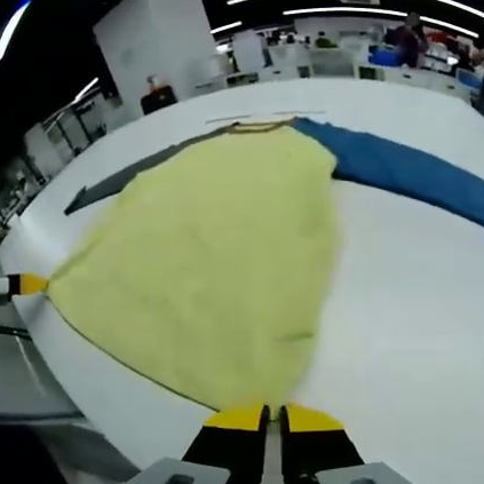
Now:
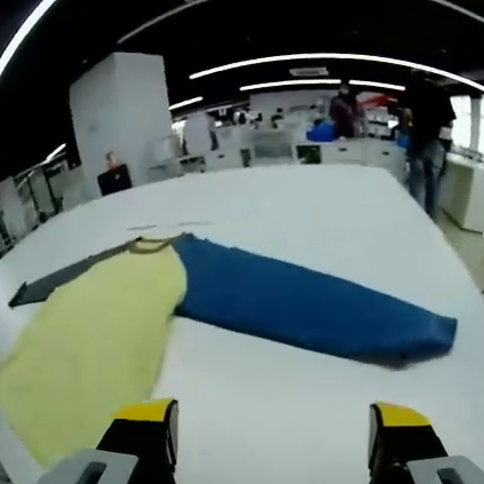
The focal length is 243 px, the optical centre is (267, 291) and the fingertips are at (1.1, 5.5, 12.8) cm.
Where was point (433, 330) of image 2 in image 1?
out of view
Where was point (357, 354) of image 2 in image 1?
out of view
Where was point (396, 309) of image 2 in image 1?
out of view
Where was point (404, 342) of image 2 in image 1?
out of view
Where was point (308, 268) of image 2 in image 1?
[443, 159]
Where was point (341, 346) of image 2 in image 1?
out of view
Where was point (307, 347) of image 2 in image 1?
[469, 219]
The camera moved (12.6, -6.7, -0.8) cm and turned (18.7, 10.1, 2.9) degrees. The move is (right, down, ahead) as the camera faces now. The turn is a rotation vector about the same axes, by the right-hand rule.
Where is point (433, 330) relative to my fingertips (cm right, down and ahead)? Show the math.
Same point in image 1: out of view, so can't triangulate
Estimated depth ≈ 20.1 cm
Right of the camera ≈ 16.7 cm
Down from the camera ≈ 3.9 cm
Offset = (right, down, depth) − fingertips = (16.7, 3.9, 20.1) − (1.1, 5.5, 12.8) = (15.6, -1.6, 7.3) cm
Between the fingers? no
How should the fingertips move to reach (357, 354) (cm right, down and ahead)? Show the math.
Same point in image 1: out of view, so can't triangulate
Estimated depth ≈ 20.0 cm
Right of the camera ≈ 8.0 cm
Down from the camera ≈ 5.6 cm
Offset = (right, down, depth) − fingertips = (8.0, 5.6, 20.0) − (1.1, 5.5, 12.8) = (6.9, 0.1, 7.2) cm
Between the fingers? no
